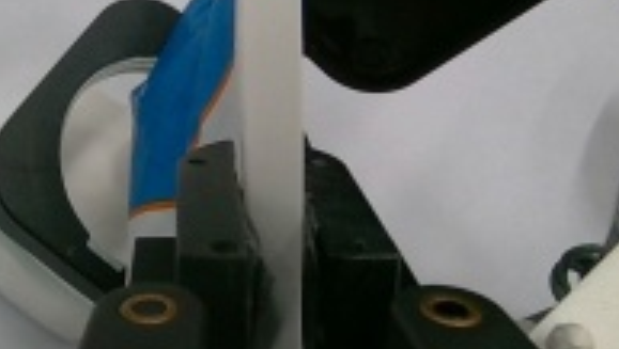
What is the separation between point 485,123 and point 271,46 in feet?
0.970

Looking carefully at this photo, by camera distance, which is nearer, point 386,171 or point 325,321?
point 325,321

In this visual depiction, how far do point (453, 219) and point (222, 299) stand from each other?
0.912 ft

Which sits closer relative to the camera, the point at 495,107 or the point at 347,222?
the point at 347,222

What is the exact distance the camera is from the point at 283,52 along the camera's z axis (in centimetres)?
9.8

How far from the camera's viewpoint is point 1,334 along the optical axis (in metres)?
0.212

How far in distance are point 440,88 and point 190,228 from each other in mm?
295

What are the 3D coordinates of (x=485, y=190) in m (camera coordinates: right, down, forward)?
(0.085, 0.008, 0.366)

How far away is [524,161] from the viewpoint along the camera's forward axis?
1.275 ft

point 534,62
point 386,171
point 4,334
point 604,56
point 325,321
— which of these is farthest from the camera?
point 604,56

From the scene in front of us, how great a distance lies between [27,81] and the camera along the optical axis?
23.7 cm

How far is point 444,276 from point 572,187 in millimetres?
115

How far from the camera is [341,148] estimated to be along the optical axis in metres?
0.316

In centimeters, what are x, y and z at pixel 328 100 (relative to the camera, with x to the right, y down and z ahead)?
(0.7, -3.3, 31.9)

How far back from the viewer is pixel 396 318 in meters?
0.076

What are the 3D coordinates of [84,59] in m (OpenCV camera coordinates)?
(-0.055, -0.029, 0.165)

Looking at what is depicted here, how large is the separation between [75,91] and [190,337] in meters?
0.109

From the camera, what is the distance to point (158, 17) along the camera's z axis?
18.1 centimetres

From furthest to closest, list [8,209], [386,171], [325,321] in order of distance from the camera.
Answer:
[386,171] > [8,209] > [325,321]

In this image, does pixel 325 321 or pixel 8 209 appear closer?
pixel 325 321

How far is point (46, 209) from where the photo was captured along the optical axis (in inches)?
5.93

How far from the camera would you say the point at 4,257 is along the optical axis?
20.6 centimetres

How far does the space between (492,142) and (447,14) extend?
0.685 ft
